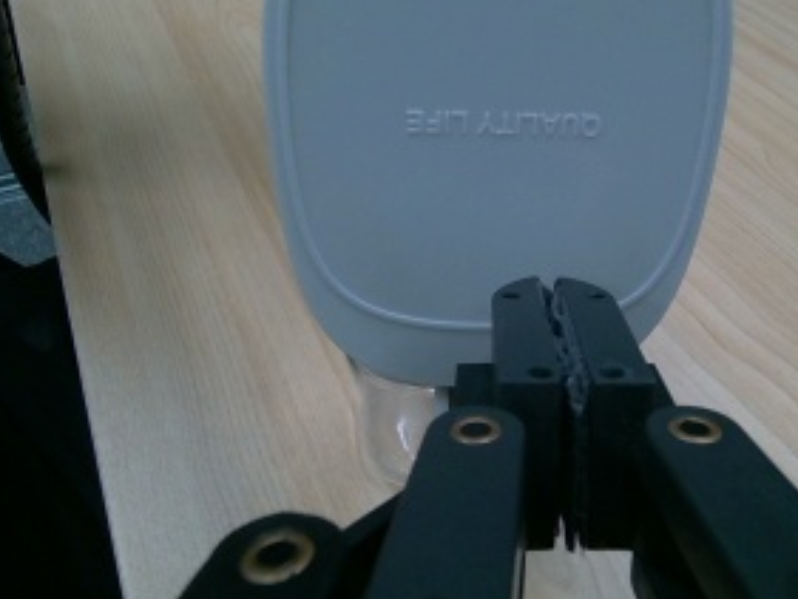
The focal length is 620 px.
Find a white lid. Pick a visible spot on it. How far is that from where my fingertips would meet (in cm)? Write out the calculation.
Where the fingertips would meet: pixel (544, 322), depth ≈ 11.2 cm
White lid: pixel (498, 75), depth ≈ 11.8 cm
Forward = object depth - fingertip depth = 11.8 - 11.2 = 0.6 cm
Right of the fingertips ≈ -0.8 cm
Down from the fingertips ≈ -4.7 cm
Straight-line distance = √(forward² + right² + down²) = √(0.6² + (-0.8)² + (-4.7)²) = 4.8 cm
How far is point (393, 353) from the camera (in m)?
0.14
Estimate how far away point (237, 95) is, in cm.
36.0
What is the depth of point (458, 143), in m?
0.12
